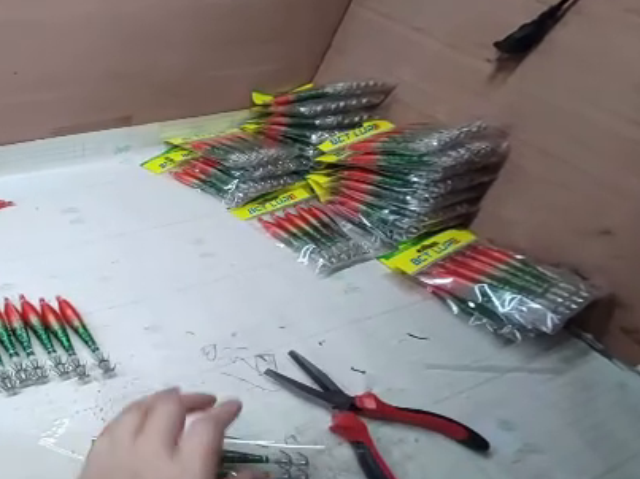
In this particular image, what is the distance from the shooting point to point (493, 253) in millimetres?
550

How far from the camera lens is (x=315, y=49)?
61.8cm

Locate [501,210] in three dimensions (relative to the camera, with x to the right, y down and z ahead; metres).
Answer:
(0.157, -0.035, 0.570)

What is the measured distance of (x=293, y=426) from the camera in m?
0.384

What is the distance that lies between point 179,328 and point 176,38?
0.358 m

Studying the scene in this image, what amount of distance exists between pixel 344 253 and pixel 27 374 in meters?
0.341

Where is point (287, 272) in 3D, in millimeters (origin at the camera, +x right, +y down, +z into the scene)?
(-32, 43, 506)

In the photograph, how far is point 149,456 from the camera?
0.219 metres

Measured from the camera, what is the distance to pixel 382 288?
21.14 inches

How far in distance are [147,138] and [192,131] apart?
5.8 cm

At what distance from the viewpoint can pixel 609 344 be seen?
21.92 inches

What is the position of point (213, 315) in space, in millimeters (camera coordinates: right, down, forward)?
(-90, 89, 435)

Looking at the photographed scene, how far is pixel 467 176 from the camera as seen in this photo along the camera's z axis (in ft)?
1.764

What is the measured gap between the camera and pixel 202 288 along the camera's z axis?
0.454m

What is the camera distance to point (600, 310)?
0.552 meters
